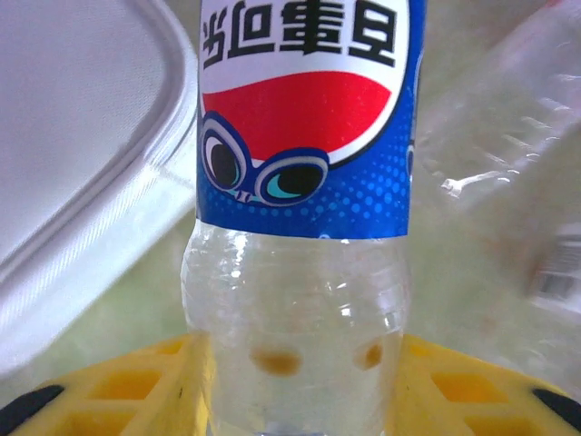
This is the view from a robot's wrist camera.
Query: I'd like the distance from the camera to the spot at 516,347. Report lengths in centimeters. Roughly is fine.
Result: 22 cm
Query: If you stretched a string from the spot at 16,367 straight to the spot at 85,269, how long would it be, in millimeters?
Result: 113 mm
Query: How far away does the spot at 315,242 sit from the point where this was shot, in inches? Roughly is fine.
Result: 3 in
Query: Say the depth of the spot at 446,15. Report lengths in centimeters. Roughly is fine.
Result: 24 cm
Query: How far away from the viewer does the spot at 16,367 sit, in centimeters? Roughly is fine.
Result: 23 cm
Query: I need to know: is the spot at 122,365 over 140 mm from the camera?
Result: nope
